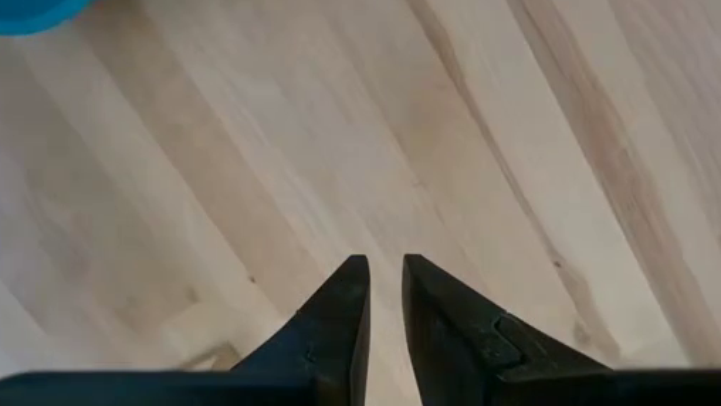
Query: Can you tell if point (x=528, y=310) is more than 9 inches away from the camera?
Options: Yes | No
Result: Yes
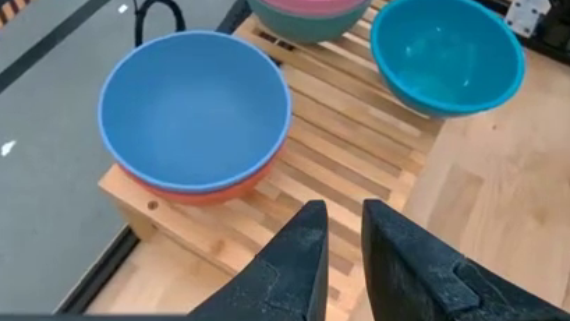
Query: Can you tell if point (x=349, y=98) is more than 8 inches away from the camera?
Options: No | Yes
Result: Yes
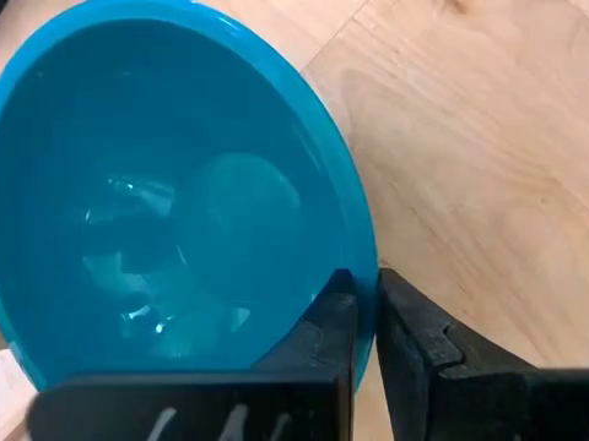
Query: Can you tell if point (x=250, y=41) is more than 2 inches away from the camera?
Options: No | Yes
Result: Yes
